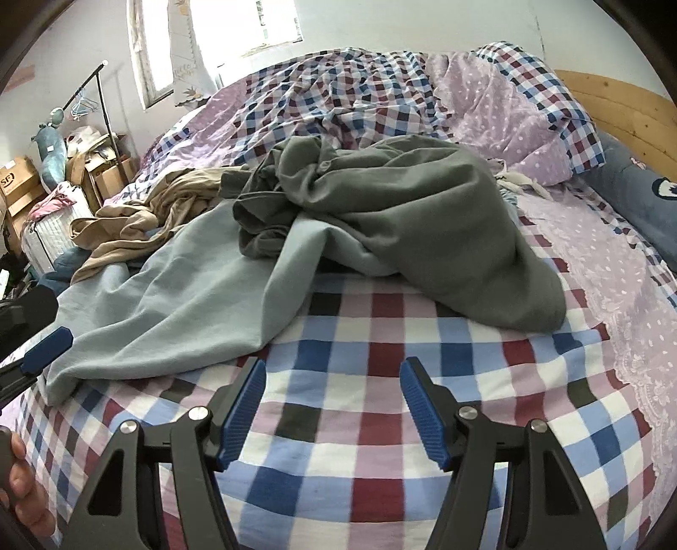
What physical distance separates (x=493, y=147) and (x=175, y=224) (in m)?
0.64

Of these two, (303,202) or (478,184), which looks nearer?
(478,184)

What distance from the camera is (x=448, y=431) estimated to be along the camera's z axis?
6.9 cm

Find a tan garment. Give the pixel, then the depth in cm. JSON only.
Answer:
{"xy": [143, 224], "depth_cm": 33.8}

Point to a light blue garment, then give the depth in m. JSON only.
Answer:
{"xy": [177, 296], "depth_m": 0.252}

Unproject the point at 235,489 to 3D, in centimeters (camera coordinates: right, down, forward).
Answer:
(-4.9, 9.6, 9.4)

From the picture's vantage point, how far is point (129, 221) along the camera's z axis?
13.37 inches

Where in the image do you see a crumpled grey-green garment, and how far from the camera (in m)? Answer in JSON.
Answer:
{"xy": [406, 228], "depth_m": 0.177}

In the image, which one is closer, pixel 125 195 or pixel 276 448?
pixel 276 448

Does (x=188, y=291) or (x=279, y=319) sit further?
(x=188, y=291)

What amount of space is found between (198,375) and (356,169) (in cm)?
21.8

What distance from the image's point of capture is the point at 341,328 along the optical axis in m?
0.19

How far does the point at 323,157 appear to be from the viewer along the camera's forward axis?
0.26 metres

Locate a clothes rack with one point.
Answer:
[105,99]

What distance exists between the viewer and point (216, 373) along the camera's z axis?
6.95 inches

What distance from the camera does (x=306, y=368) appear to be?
17.0 centimetres

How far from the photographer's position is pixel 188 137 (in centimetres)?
62.8

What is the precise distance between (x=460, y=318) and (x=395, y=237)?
0.257 ft

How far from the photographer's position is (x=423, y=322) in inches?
7.19

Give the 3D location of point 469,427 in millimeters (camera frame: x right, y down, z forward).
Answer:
(44, 43, 68)

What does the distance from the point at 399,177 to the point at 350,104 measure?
51.6 cm
